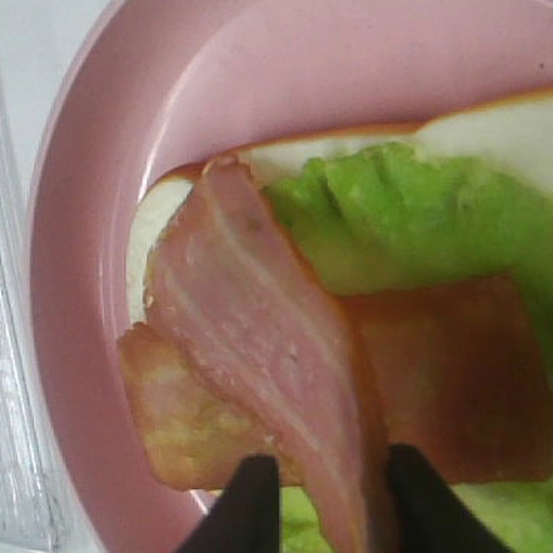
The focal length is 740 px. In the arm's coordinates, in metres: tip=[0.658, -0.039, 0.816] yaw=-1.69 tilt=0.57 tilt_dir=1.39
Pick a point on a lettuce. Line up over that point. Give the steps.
Lettuce: at (464, 236)
Spot straight below the gripper: (414, 415)
Offset right in the picture ≈ 0.004 m
Offset up in the picture ≈ 0.037 m
Picture right, in the arm's axes = (cos(yaw), sin(yaw)) = (cos(-1.69), sin(-1.69)) = (-0.119, -0.993)
Picture up, in the arm's axes = (-sin(yaw), cos(yaw)) = (0.993, -0.119)
Move = offset right * picture right + offset up * picture up = 0.004 * (-0.119, -0.993) + 0.037 * (0.993, -0.119) = (0.036, -0.008) m
Goal = tip + move = (0.658, -0.039) + (0.036, -0.008) = (0.694, -0.047) m
Length of the move = sqrt(0.036^2 + (-0.008)^2) = 0.037 m
Lined up before the move (within 0.02 m)? 0.037 >= 0.02, so no
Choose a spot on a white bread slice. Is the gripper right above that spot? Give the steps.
White bread slice: at (516, 132)
Spot straight below the gripper: (414, 415)
Offset right in the picture ≈ 0.009 m
Offset up in the picture ≈ 0.056 m
Picture right, in the arm's axes = (cos(yaw), sin(yaw)) = (cos(-1.69), sin(-1.69)) = (-0.119, -0.993)
Picture up, in the arm's axes = (-sin(yaw), cos(yaw)) = (0.993, -0.119)
Move = offset right * picture right + offset up * picture up = 0.009 * (-0.119, -0.993) + 0.056 * (0.993, -0.119) = (0.055, -0.016) m
Goal = tip + move = (0.658, -0.039) + (0.055, -0.016) = (0.713, -0.055) m
Length of the move = sqrt(0.055^2 + (-0.016)^2) = 0.057 m
Lined up (within 0.02 m)? 0.057 >= 0.02, so no
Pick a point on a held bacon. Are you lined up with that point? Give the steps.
Held bacon: at (273, 341)
Spot straight below the gripper: (414, 415)
Offset right in the picture ≈ -0.015 m
Offset up in the picture ≈ 0.022 m
Picture right, in the arm's axes = (cos(yaw), sin(yaw)) = (cos(-1.69), sin(-1.69)) = (-0.119, -0.993)
Picture up, in the arm's axes = (-sin(yaw), cos(yaw)) = (0.993, -0.119)
Move = offset right * picture right + offset up * picture up = -0.015 * (-0.119, -0.993) + 0.022 * (0.993, -0.119) = (0.024, 0.012) m
Goal = tip + move = (0.658, -0.039) + (0.024, 0.012) = (0.682, -0.027) m
Length of the move = sqrt(0.024^2 + 0.012^2) = 0.027 m
Lined up (within 0.02 m)? 0.027 >= 0.02, so no
